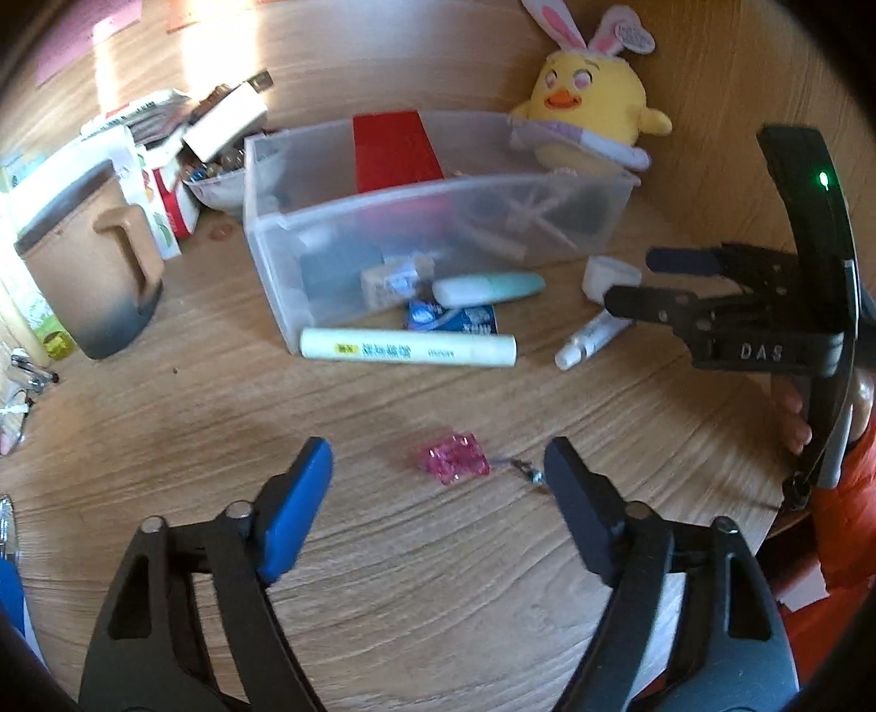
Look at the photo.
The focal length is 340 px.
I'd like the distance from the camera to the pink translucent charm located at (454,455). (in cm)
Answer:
13.9 centimetres.
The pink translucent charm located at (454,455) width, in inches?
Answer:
That'd be about 1.0 inches.
